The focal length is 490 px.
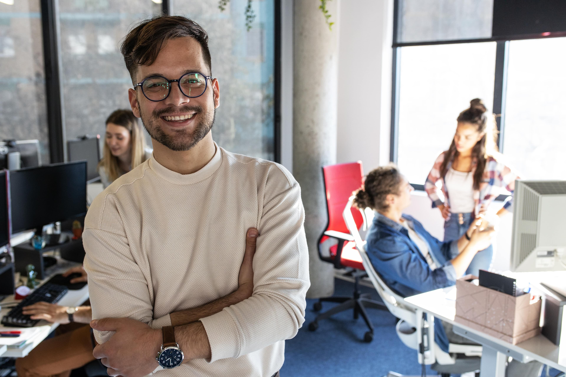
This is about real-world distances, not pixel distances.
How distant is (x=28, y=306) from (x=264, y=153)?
3177mm

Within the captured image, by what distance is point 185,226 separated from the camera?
1256 mm

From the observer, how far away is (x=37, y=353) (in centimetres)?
230

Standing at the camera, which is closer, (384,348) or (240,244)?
(240,244)

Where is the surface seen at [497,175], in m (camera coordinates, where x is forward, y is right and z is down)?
(3.23, 1.41, -0.08)

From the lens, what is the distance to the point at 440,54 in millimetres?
4121

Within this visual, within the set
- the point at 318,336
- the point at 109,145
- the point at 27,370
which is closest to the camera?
the point at 27,370

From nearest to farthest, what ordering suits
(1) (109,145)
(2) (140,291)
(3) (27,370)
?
(2) (140,291), (3) (27,370), (1) (109,145)

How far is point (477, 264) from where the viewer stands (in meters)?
3.04

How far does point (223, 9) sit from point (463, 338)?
3.30 metres

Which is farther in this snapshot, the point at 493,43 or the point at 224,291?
the point at 493,43

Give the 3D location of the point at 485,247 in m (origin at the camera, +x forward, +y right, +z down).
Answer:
(2.58, 1.07, 0.31)

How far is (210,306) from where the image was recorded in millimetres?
1219

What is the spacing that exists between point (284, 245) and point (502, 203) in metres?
3.10

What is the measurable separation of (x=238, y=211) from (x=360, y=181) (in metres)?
2.84

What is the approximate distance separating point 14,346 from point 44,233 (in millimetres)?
1217

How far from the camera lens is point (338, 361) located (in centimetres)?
325

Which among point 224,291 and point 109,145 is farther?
point 109,145

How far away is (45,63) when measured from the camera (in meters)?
4.11

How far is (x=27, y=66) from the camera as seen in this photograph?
4.06 m

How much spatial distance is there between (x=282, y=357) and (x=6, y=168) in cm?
236

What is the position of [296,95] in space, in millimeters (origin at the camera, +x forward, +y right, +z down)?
(4078, 108, -775)

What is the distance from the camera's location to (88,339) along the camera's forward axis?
2.39 m
